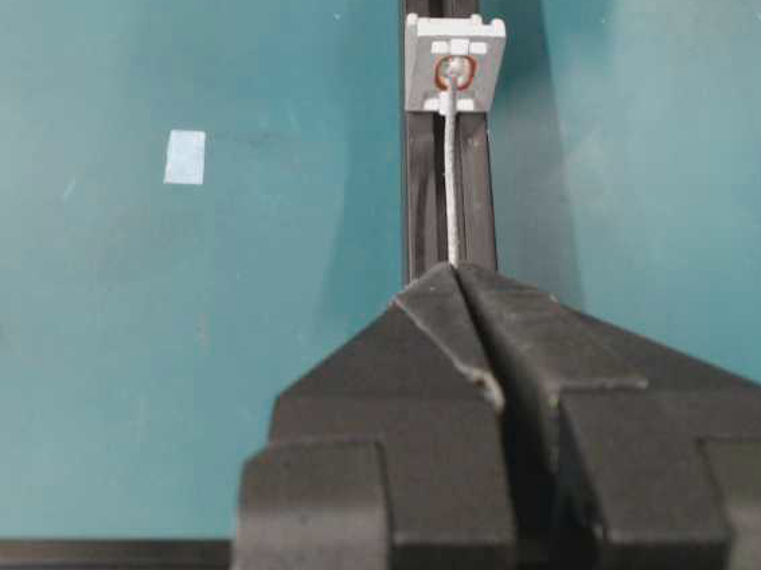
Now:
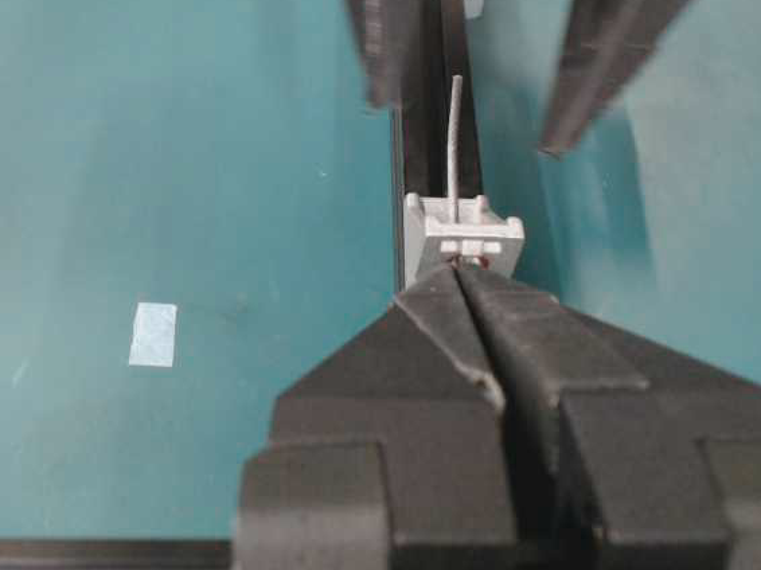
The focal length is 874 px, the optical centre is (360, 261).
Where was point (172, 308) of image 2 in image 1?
[201, 135]
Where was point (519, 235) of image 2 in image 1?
[502, 34]
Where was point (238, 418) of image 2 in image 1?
[263, 227]
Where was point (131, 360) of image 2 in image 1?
[165, 178]
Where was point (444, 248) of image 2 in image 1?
[434, 48]
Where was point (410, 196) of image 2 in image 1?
[410, 16]
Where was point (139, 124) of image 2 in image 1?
out of view
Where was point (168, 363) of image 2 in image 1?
[199, 181]
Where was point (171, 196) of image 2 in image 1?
[196, 37]
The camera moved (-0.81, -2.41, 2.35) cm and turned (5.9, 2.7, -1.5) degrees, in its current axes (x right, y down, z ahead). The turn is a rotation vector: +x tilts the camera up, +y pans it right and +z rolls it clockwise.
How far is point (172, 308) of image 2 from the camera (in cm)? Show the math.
Same point in image 1: (201, 135)
Lens distortion: small
With the camera's turn undone = (201, 135) rotated by (-5.9, -2.7, 1.5) degrees = (162, 220)
Parallax in y = 220 - 308 = -88 px
Pixels from centre = 220 - 261 = -41 px
Depth = (focal length · move down - pixels from centre · move ahead) / parallax = (874 · (-2.41) - (-41) · 2.35) / (-88) = (-2106.34 - (-96.35)) / (-88) = -2009.99 / (-88) = 22.8 cm
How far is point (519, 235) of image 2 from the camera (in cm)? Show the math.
Same point in image 1: (502, 34)
Lens distortion: small
With the camera's turn undone = (502, 34) rotated by (-5.9, -2.7, 1.5) degrees = (462, 132)
Parallax in y = 132 - 235 = -103 px
Pixels from centre = 132 - 261 = -129 px
Depth = (focal length · move down - pixels from centre · move ahead) / parallax = (874 · (-2.41) - (-129) · 2.35) / (-103) = (-2106.34 - (-303.15)) / (-103) = -1803.19 / (-103) = 17.5 cm
